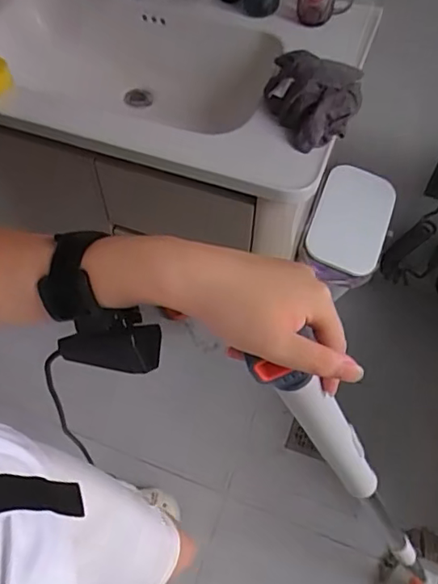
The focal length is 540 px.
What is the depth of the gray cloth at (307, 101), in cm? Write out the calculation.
Endpoints: (306, 50), (306, 153)
True span ≈ 14.6 cm
Apparent span = 153 − 50 = 103 px
Distance from the camera = focal length × true span ÷ apparent span = 540 × 14.6 ÷ 103 = 76.5 cm
